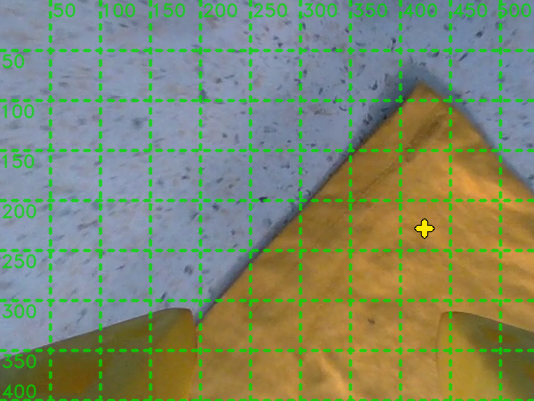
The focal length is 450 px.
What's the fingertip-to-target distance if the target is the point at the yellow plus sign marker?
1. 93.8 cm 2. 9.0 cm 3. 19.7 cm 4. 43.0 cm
2.
